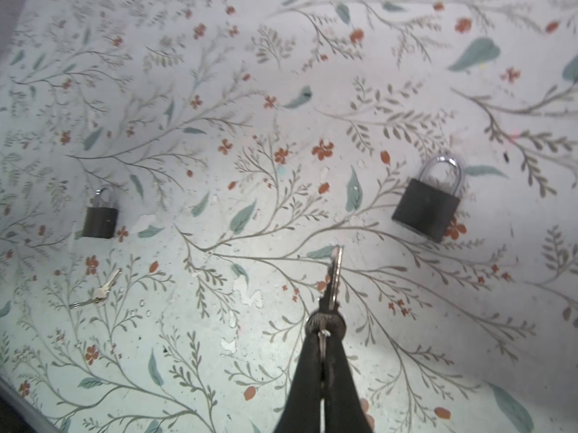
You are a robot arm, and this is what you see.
If the black padlock at column 102, row 216 were pushed directly away from the dark grey metal padlock at column 426, row 208, would it move to the right or left in the image?
=> Left
If you average the pixel positions of the dark grey metal padlock at column 426, row 208 and the black padlock at column 102, row 216, is the result to the left or right of the black padlock at column 102, row 216?
=> Right
Leaving out the nearer of the black padlock at column 102, row 216 and the dark grey metal padlock at column 426, row 208 to the camera, is the dark grey metal padlock at column 426, row 208 the one left?
=> No
A time-of-flight sensor at the camera times light round trips. Which gives the shorter round trip: the black padlock at column 102, row 216 or the dark grey metal padlock at column 426, row 208?
=> The dark grey metal padlock
